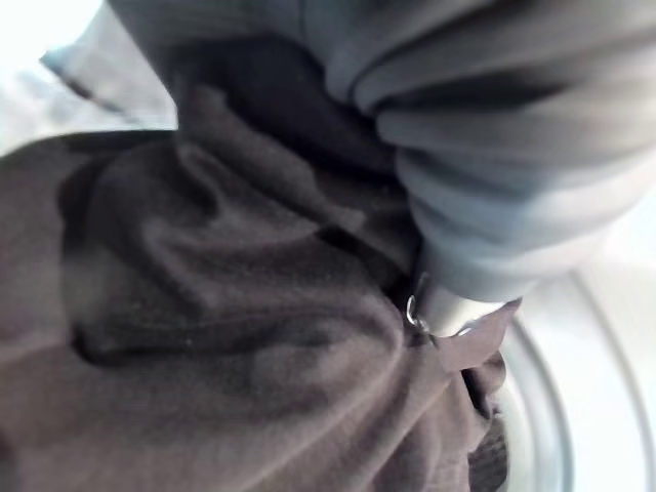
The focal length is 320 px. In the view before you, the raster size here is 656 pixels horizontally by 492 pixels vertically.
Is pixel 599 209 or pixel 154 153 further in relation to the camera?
pixel 154 153

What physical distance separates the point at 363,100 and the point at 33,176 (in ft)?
0.29

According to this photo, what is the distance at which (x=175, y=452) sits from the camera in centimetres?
7.3

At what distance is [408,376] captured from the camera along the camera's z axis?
0.302 ft

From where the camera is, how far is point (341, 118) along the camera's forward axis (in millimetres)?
75

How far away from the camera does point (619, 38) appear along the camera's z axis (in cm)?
4.2

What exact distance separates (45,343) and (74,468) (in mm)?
30

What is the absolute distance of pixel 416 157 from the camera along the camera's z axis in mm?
71

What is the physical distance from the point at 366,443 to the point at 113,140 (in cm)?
11.2

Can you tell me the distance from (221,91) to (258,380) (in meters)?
0.07

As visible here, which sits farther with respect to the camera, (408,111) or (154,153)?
(154,153)

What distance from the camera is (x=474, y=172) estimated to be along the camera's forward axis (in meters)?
0.06

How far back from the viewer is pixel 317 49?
62mm

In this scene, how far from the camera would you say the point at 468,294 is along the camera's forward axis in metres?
0.08

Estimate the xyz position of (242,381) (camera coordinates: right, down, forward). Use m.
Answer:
(-0.022, 0.028, 0.077)

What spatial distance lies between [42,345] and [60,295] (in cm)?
1.2

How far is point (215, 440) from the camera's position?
0.245 ft

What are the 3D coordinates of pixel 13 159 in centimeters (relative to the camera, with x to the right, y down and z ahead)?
(-8.8, -2.9, 8.7)

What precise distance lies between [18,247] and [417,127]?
0.321 feet

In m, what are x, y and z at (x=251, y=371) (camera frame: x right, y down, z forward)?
(-0.020, 0.025, 0.076)
